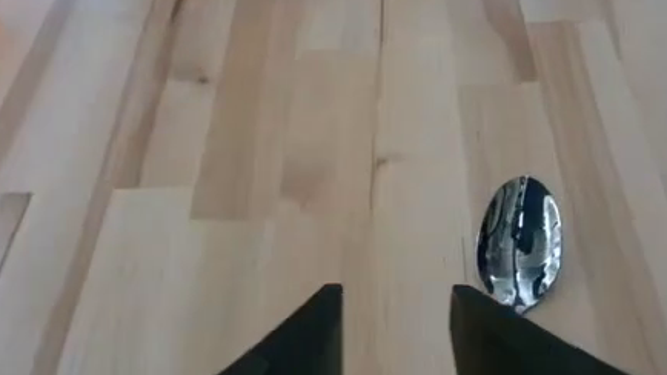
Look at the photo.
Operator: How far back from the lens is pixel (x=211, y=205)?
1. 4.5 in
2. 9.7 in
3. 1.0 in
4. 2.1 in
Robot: 2. 9.7 in
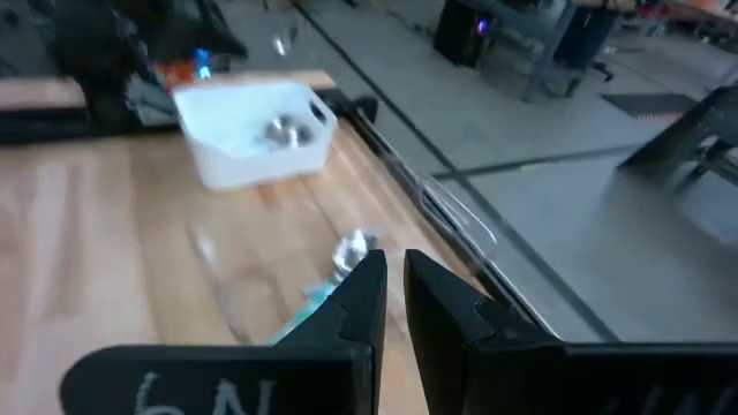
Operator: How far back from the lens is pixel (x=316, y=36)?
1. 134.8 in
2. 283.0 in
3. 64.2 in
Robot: 1. 134.8 in
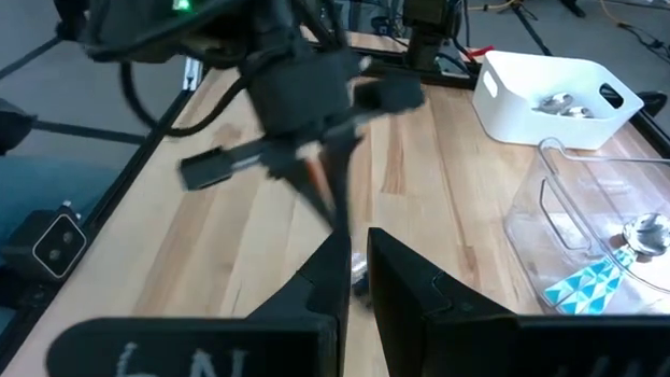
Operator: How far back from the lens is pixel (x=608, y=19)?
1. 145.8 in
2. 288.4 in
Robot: 1. 145.8 in
